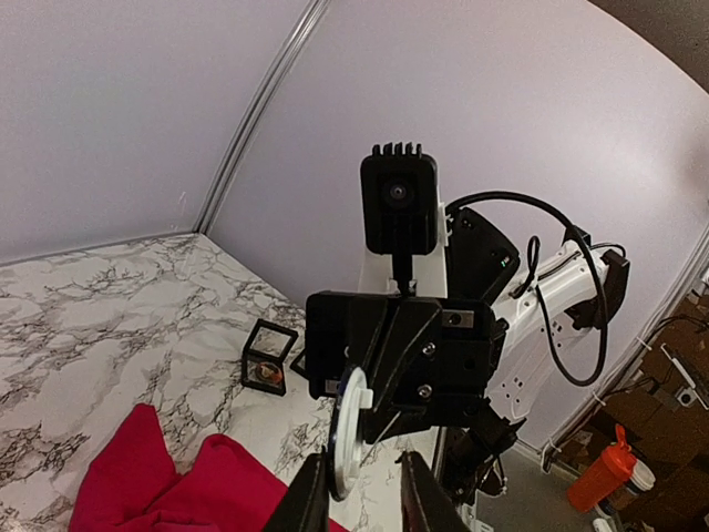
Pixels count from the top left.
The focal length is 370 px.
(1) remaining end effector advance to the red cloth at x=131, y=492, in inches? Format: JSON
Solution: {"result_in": 3.8}
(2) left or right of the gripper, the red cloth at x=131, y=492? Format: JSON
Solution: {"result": "left"}
